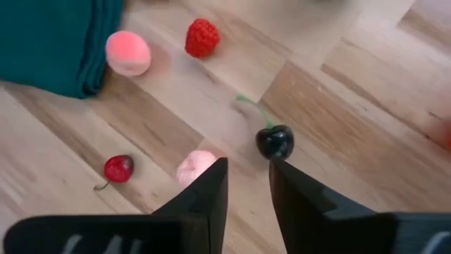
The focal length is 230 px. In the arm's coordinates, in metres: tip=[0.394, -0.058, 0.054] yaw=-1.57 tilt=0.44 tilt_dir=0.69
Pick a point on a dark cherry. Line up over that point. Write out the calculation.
Dark cherry: pixel (275, 142)
Spot straight below the gripper: (265, 153)
Offset right in the image ~ 0.006 m
Offset up in the image ~ 0.008 m
Image right, in the arm's axes = (cos(yaw), sin(yaw)) = (cos(-1.57), sin(-1.57)) = (0.001, -1.000)
Image up, in the arm's axes = (-sin(yaw), cos(yaw)) = (1.000, 0.001)
Move = offset right * image right + offset up * image up = 0.006 * (0.001, -1.000) + 0.008 * (1.000, 0.001) = (0.008, -0.006) m
New position = tip + move = (0.394, -0.058) + (0.008, -0.006) = (0.402, -0.064) m
Length of the move = sqrt(0.008**2 + (-0.006)**2) = 0.010 m
Lined up to begin with (within 0.02 m)? 0.010 < 0.02, so yes
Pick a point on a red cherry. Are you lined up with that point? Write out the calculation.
Red cherry: pixel (118, 168)
Spot straight below the gripper: (265, 153)
Offset right in the image ~ -0.116 m
Offset up in the image ~ -0.017 m
Image right, in the arm's axes = (cos(yaw), sin(yaw)) = (cos(-1.57), sin(-1.57)) = (0.001, -1.000)
Image up, in the arm's axes = (-sin(yaw), cos(yaw)) = (1.000, 0.001)
Move = offset right * image right + offset up * image up = -0.116 * (0.001, -1.000) + (-0.017) * (1.000, 0.001) = (-0.017, 0.116) m
New position = tip + move = (0.394, -0.058) + (-0.017, 0.116) = (0.377, 0.058) m
Length of the move = sqrt((-0.017)**2 + 0.116**2) = 0.117 m
Lined up (within 0.02 m)? 0.117 >= 0.02, so no
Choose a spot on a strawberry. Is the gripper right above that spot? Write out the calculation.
Strawberry: pixel (202, 37)
Spot straight below the gripper: (265, 153)
Offset right in the image ~ -0.042 m
Offset up in the image ~ 0.078 m
Image right, in the arm's axes = (cos(yaw), sin(yaw)) = (cos(-1.57), sin(-1.57)) = (0.001, -1.000)
Image up, in the arm's axes = (-sin(yaw), cos(yaw)) = (1.000, 0.001)
Move = offset right * image right + offset up * image up = -0.042 * (0.001, -1.000) + 0.078 * (1.000, 0.001) = (0.078, 0.042) m
New position = tip + move = (0.394, -0.058) + (0.078, 0.042) = (0.472, -0.016) m
Length of the move = sqrt(0.078**2 + 0.042**2) = 0.089 m
Lined up (within 0.02 m)? 0.089 >= 0.02, so no
